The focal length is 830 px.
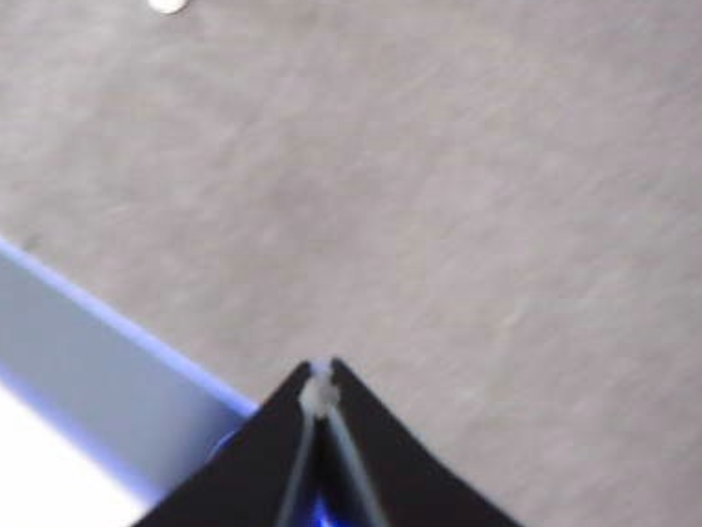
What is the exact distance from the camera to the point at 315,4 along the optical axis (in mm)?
357

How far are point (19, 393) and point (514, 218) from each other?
23.3 cm

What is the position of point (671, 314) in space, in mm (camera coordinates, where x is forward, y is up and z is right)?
(283, -17, 107)

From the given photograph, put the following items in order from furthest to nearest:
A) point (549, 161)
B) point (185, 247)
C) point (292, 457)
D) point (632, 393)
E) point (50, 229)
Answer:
point (50, 229) → point (185, 247) → point (549, 161) → point (632, 393) → point (292, 457)

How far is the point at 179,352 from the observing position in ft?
1.123

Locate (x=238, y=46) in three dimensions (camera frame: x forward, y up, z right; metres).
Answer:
(0.367, 0.097, -0.050)

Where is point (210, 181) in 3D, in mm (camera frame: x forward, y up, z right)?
(356, 36, -61)

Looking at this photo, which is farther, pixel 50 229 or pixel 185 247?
pixel 50 229

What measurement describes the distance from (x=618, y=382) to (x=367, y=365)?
0.088 m

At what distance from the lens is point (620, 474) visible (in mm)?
277

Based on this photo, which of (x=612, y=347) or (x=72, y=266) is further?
(x=72, y=266)

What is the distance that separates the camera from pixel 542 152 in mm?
309

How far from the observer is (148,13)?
389mm

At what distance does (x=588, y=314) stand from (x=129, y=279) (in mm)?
190

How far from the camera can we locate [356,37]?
34.7cm

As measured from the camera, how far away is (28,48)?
1.349 feet

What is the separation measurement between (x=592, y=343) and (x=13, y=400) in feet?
0.814

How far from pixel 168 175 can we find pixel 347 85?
0.293 feet

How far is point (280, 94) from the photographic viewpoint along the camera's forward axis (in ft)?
1.159

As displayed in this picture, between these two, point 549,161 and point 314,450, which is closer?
point 314,450

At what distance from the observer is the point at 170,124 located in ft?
1.213

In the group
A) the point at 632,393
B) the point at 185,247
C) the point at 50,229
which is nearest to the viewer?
the point at 632,393

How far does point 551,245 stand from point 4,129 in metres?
0.271
